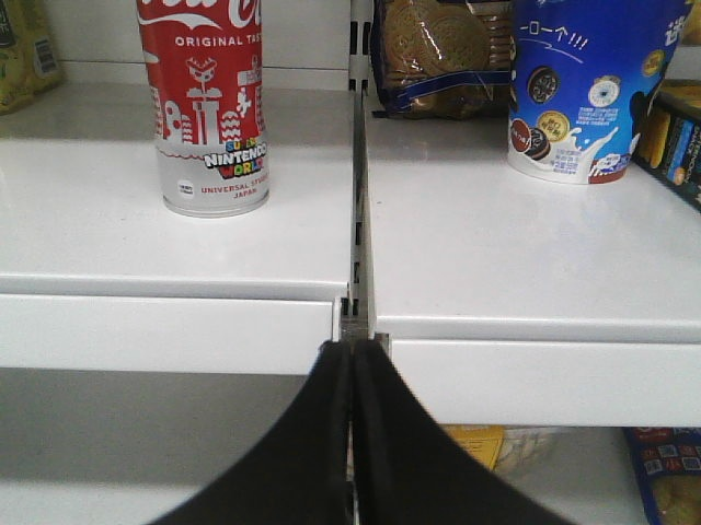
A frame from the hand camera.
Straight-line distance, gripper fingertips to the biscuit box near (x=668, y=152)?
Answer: I estimate 0.257 m.
